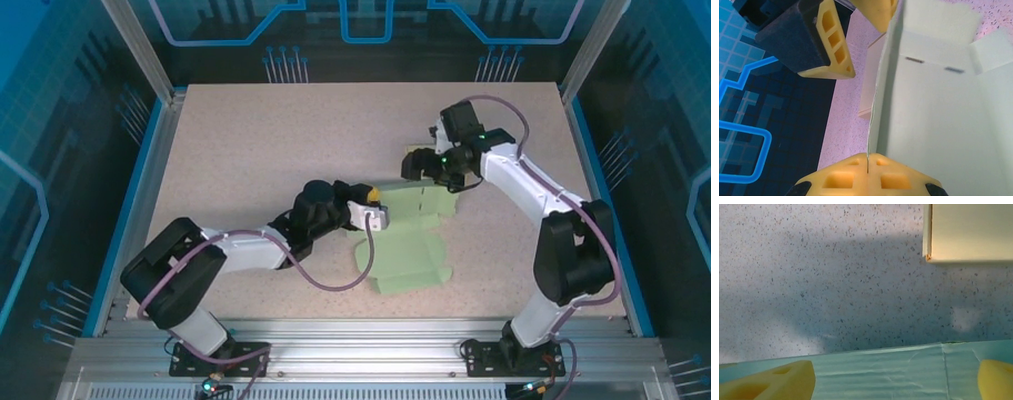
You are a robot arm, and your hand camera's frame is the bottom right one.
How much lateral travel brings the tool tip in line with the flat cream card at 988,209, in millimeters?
Something like 63 mm to the right.
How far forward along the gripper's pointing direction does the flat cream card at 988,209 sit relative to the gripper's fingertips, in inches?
3.3 in along the approach axis.
